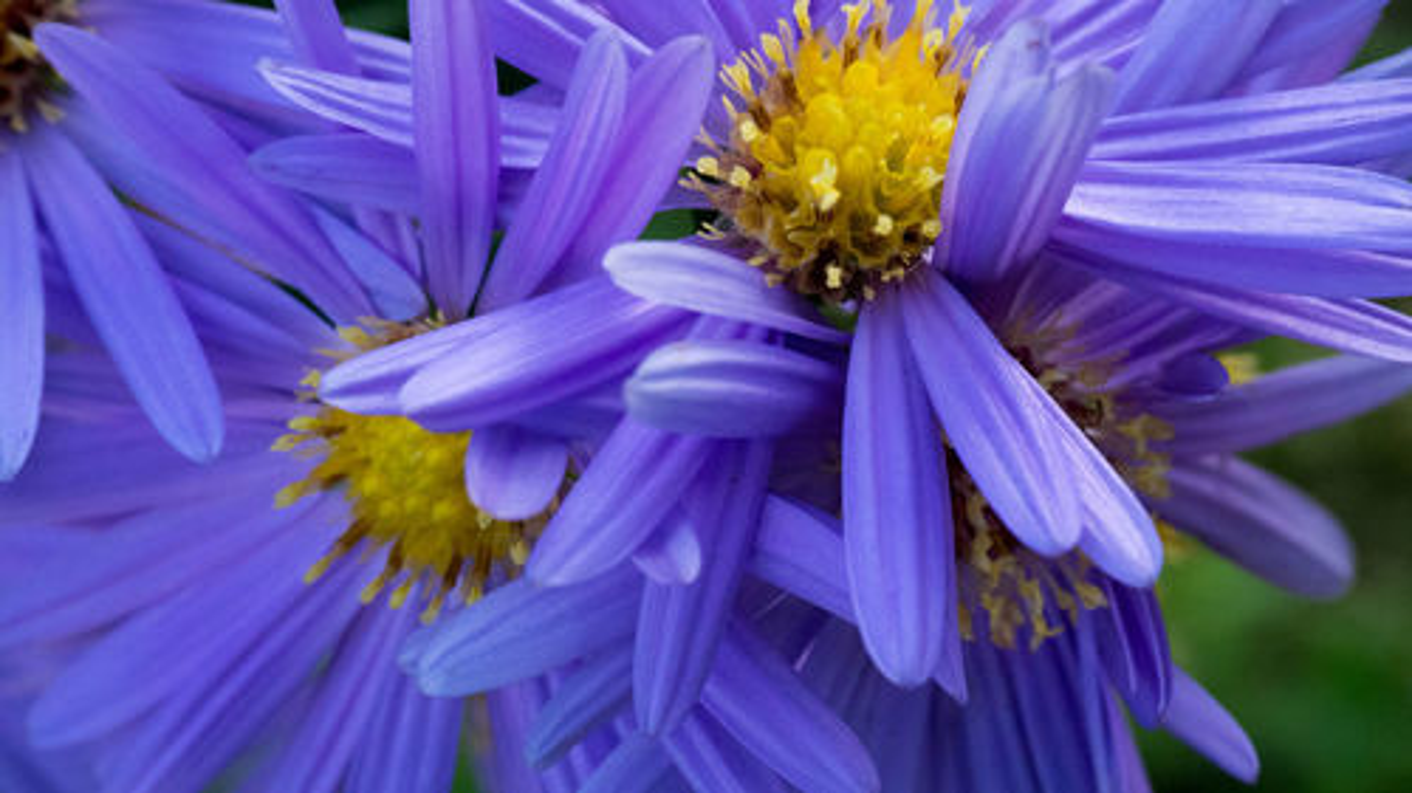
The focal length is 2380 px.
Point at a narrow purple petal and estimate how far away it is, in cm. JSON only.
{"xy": [896, 503], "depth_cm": 8.6}
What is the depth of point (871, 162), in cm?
9.4
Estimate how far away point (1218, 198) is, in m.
0.088
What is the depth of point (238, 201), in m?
0.098
